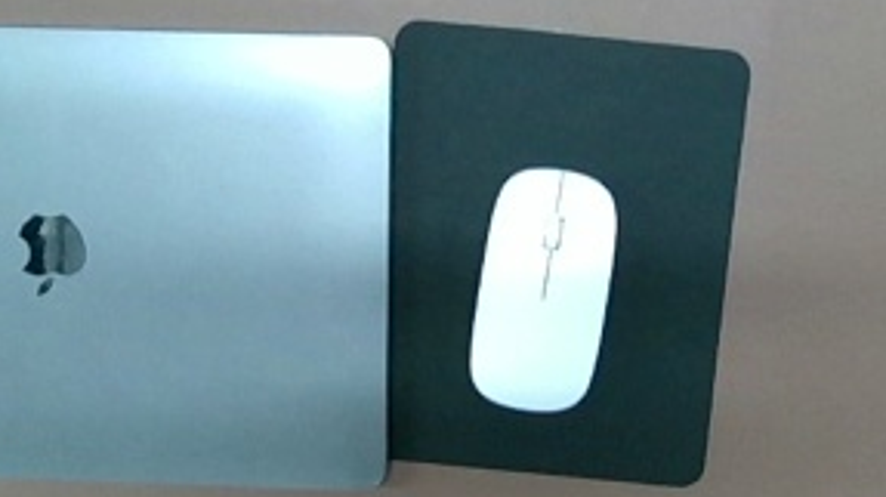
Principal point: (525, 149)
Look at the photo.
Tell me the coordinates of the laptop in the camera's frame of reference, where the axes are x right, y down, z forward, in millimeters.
[-220, 46, 540]
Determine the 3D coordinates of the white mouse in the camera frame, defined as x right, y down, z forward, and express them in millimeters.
[13, 36, 538]
